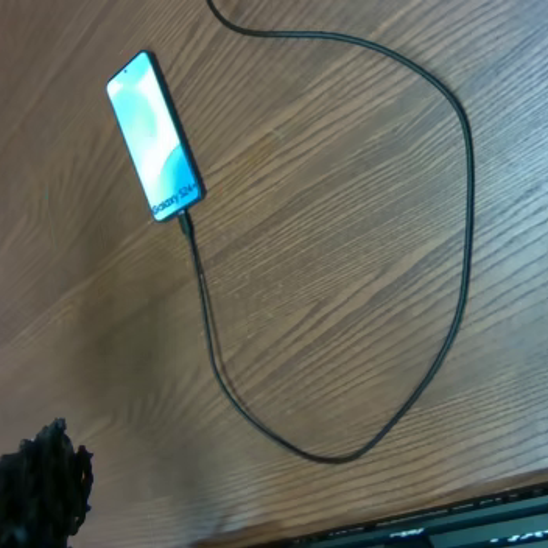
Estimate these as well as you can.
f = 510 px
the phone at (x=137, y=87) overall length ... 0.16m
